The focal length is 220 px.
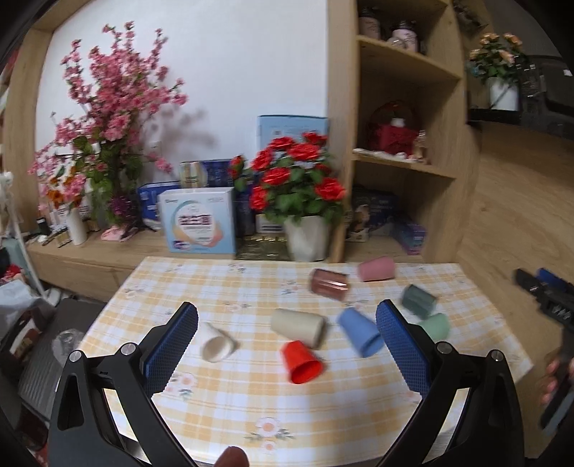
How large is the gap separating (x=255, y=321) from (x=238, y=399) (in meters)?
0.203

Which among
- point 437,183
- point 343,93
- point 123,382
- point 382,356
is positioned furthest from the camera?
point 437,183

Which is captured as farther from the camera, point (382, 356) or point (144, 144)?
point (144, 144)

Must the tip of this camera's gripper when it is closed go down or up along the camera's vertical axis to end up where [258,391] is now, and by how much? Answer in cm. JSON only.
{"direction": "down", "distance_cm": 23.7}

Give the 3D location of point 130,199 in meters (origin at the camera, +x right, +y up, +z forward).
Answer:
(-0.759, 0.189, 0.878)

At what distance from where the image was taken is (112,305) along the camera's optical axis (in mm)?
458

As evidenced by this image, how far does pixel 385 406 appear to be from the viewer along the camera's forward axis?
281mm

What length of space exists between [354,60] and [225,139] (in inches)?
25.64

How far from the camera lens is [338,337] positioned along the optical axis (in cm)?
44.2

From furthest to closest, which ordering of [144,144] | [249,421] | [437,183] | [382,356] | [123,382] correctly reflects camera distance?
1. [144,144]
2. [437,183]
3. [382,356]
4. [249,421]
5. [123,382]

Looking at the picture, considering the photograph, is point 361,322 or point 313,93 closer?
point 361,322

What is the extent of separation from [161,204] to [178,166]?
324 mm

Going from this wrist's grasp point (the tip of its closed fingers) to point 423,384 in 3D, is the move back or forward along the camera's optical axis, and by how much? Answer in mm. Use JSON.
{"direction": "back", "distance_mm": 73}

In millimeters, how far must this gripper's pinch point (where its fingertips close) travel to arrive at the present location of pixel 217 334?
311

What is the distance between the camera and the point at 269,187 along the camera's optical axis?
1.947 feet

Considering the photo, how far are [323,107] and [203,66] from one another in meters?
0.587

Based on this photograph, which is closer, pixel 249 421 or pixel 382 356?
pixel 249 421

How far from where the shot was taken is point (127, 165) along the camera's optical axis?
804 millimetres

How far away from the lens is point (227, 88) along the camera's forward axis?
2.586 ft

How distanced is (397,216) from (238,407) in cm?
97.0

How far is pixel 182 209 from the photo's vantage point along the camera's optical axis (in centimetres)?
72.4

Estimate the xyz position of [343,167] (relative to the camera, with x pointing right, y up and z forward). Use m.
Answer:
(0.170, 0.207, 0.607)

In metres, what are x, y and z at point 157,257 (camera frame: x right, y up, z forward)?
(-0.464, -0.069, 0.702)

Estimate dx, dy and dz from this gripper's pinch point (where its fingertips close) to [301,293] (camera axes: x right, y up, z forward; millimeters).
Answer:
(44, -114, 453)

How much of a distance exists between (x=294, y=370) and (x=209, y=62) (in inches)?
45.67

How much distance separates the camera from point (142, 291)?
535mm

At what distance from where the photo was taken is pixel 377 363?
0.374 m
